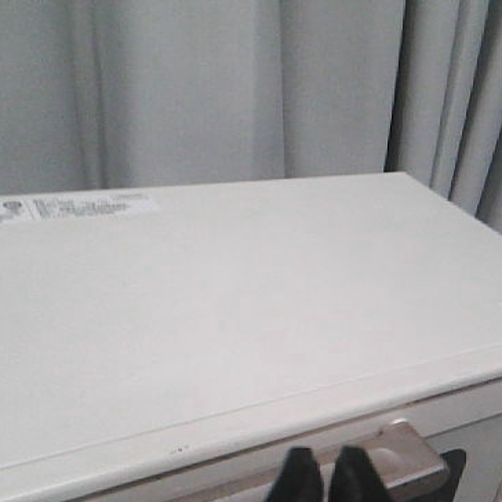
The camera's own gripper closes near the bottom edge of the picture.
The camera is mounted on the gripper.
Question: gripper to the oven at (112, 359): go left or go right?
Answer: Left.

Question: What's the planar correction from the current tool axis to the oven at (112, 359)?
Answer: 73 millimeters left / 30 millimeters down.

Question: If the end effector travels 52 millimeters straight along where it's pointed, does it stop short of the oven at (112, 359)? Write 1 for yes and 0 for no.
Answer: 1

